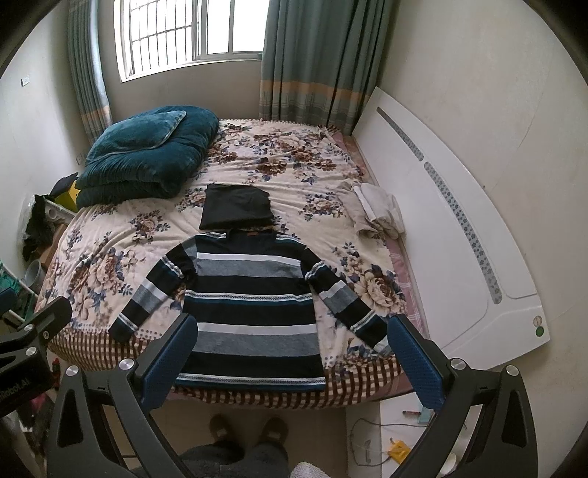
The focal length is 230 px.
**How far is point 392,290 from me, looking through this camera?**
~79.7 cm

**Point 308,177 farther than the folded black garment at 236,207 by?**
~17.8 cm

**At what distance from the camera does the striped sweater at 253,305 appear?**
~69.9 cm

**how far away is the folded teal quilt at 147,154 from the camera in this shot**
~82.8 cm

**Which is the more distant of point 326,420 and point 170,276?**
point 326,420

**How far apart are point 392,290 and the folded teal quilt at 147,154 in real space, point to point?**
~122.0 cm

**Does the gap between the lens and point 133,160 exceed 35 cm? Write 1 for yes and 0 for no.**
1

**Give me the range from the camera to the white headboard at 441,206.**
~73.7 cm

